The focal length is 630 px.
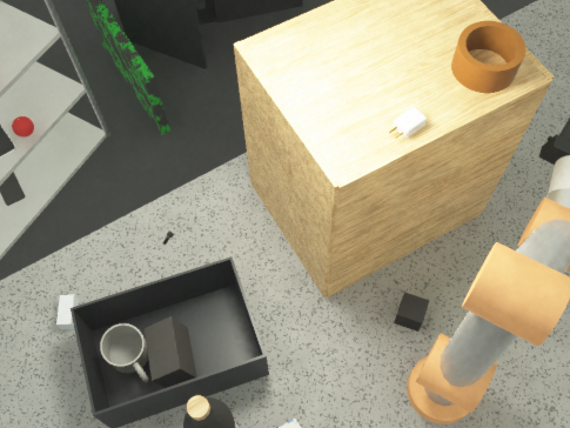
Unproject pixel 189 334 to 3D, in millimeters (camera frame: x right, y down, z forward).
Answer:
(-183, 232, 1210)

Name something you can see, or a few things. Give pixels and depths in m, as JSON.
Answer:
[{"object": "cube", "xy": [411, 312], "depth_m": 1.176}]

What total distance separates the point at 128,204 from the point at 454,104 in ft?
5.645

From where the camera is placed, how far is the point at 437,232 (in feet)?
4.188

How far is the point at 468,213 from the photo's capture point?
1.282 meters

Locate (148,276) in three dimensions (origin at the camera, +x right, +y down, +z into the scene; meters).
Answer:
(-0.275, 0.127, 1.274)

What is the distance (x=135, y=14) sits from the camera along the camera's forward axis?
104.92 inches

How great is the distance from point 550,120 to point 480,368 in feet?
2.465

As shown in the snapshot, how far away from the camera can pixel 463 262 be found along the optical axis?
1.277 meters

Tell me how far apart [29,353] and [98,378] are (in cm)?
16.8

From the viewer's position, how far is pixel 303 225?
3.713ft

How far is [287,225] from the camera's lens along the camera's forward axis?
124.6 cm

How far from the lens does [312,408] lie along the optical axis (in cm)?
113.9

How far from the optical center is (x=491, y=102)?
952mm
